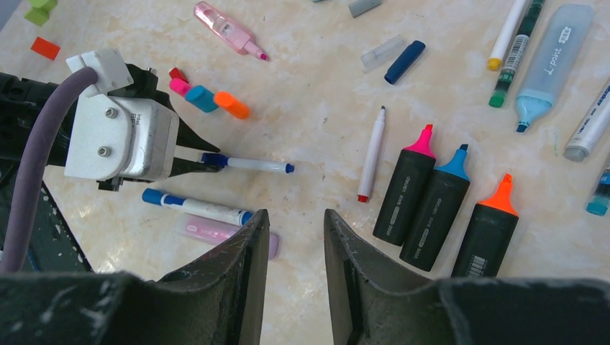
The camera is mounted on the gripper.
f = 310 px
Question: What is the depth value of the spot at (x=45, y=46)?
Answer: 51.5 cm.

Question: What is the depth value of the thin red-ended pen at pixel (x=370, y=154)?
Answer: 26.4 cm.

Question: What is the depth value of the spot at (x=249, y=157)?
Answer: 32.1 cm.

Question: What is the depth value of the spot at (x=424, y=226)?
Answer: 23.0 cm.

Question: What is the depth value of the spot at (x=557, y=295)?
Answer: 3.4 cm.

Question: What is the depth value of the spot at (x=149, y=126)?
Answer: 15.6 cm.

